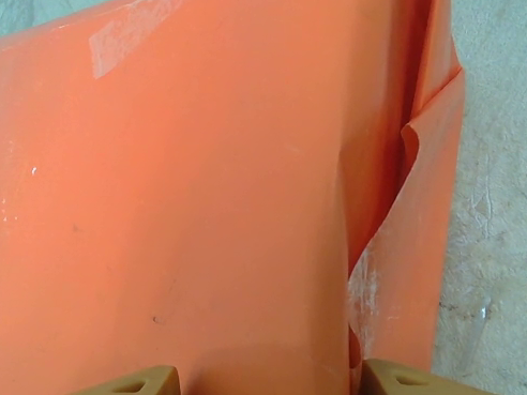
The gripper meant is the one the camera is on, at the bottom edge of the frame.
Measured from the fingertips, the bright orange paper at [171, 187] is 0.051 m away.
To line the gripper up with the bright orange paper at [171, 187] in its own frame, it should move 0.024 m to the left and 0.035 m up.
